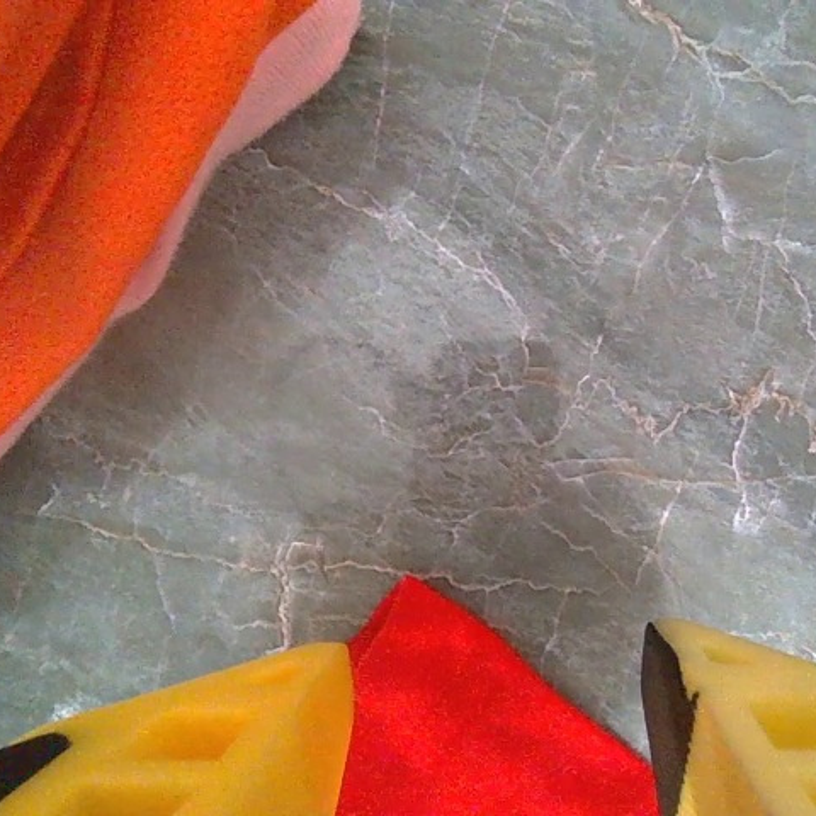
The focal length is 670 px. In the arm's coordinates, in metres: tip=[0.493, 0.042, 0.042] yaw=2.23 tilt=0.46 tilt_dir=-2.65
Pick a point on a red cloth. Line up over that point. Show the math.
Red cloth: pixel (463, 731)
Going straight down, the gripper lands at: (485, 603)
Offset right in the picture ~ -0.004 m
Offset up in the picture ~ -0.022 m
Picture right, in the arm's axes = (cos(yaw), sin(yaw)) = (cos(2.23), sin(2.23)) = (-0.612, 0.790)
Picture up, in the arm's axes = (-sin(yaw), cos(yaw)) = (-0.790, -0.612)
Move = offset right * picture right + offset up * picture up = -0.004 * (-0.612, 0.790) + (-0.022) * (-0.790, -0.612) = (0.020, 0.010) m
Target = tip + move = (0.493, 0.042) + (0.020, 0.010) = (0.513, 0.052) m
Distance to move = sqrt(0.020**2 + 0.010**2) = 0.022 m
Lined up before the move (within 0.02 m)? 0.022 >= 0.02, so no
